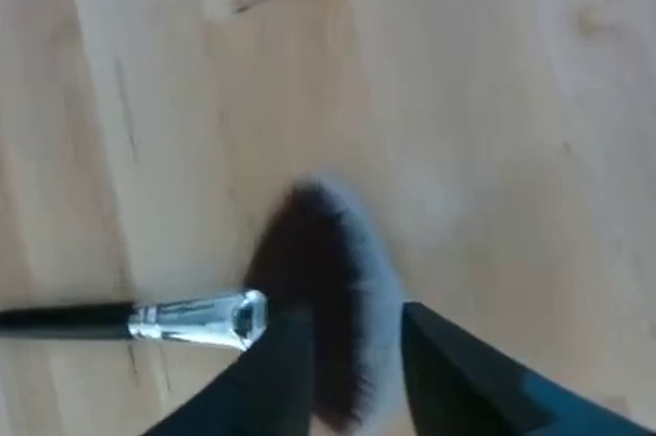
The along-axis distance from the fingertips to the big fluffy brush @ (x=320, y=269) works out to 0.041 metres.
